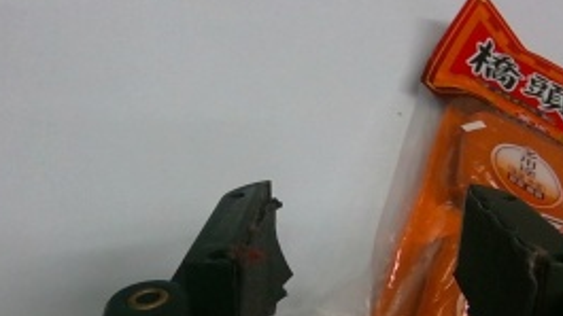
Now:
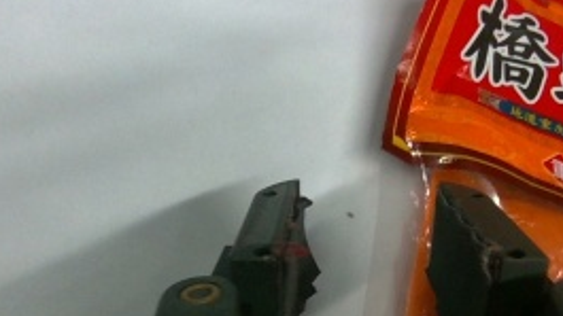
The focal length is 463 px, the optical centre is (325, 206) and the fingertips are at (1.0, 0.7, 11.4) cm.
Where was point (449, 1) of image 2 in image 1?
[459, 34]
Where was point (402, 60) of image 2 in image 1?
[432, 54]
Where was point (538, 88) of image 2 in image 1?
[512, 86]
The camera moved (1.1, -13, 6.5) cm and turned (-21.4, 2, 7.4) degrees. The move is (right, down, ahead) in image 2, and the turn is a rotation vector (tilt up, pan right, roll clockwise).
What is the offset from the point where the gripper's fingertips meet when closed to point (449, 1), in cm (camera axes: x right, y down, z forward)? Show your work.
Match in image 1: (459, 34)
Lens distortion: small
With the camera's turn undone = (459, 34) rotated by (21.4, -2, -7.4) degrees = (432, -225)
Disparity in y = -225 - 1 = -226 px
Pixels from centre = -225 - 206 = -431 px
Depth = (focal length · move down - pixels from centre · move ahead) / disparity = (463 · (-13) - (-431) · 6.5) / (-226) = (-6019 - (-2801.5)) / (-226) = -3217.5 / (-226) = 14.2 cm
Right of the camera = (x - centre x) · depth / focal length = (449 - 325) · 14.2 / 463 = 3.8 cm
Down from the camera = (y - centre y) · depth / focal length = (1 - 206) · 14.2 / 463 = -6.3 cm
Offset = (right, down, depth) - fingertips = (3.8, -6.3, 14.2) - (1.0, 0.7, 11.4) = (2.8, -7.0, 2.8) cm
If I closed now, would that point be between the fingertips? no
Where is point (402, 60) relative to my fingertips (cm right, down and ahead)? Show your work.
Match in image 1: (432, 54)
Lens distortion: small
With the camera's turn undone = (432, 54) rotated by (21.4, -2, -7.4) degrees = (400, -190)
Disparity in y = -190 - 60 = -250 px
Pixels from centre = -190 - 206 = -396 px
Depth = (focal length · move down - pixels from centre · move ahead) / disparity = (463 · (-13) - (-396) · 6.5) / (-250) = (-6019 - (-2574)) / (-250) = -3445 / (-250) = 13.8 cm
Right of the camera = (x - centre x) · depth / focal length = (402 - 325) · 13.8 / 463 = 2.3 cm
Down from the camera = (y - centre y) · depth / focal length = (60 - 206) · 13.8 / 463 = -4.4 cm
Offset = (right, down, depth) - fingertips = (2.3, -4.4, 13.8) - (1.0, 0.7, 11.4) = (1.3, -5.1, 2.4) cm
If I closed now, would that point be between the fingertips? no
